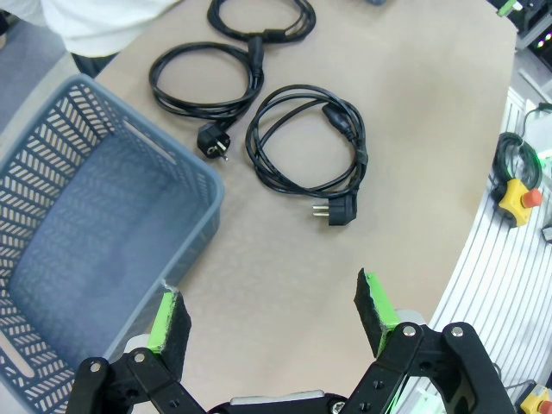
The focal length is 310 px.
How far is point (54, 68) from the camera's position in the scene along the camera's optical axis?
110.0 cm

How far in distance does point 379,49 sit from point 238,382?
0.536 meters

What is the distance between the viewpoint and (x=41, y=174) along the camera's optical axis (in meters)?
0.298

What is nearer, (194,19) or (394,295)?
(394,295)

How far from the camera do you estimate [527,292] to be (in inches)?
21.45

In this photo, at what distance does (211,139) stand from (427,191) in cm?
30.0

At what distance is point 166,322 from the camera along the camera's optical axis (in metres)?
0.111

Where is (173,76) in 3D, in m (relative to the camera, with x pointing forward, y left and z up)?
(0.408, 0.150, 0.196)

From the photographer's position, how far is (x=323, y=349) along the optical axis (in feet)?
1.155

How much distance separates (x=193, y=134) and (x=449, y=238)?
381 mm

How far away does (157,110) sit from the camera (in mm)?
394

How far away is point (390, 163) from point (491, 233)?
0.358m

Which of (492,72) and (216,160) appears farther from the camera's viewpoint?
(492,72)

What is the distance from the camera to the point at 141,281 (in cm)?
34.6

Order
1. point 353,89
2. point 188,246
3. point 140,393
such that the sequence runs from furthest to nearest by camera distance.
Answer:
1. point 353,89
2. point 188,246
3. point 140,393

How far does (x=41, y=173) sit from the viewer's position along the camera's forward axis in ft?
0.978

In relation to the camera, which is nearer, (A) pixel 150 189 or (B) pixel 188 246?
(B) pixel 188 246

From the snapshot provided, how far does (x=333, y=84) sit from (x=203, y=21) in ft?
0.773

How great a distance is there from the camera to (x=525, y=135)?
612 millimetres

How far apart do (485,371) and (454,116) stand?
483mm

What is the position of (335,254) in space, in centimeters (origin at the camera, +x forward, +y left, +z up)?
(37.8, -7.0, -5.3)

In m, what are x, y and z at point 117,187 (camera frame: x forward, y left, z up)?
(0.365, 0.205, 0.031)

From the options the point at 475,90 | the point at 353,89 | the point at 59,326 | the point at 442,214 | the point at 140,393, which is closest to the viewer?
the point at 140,393
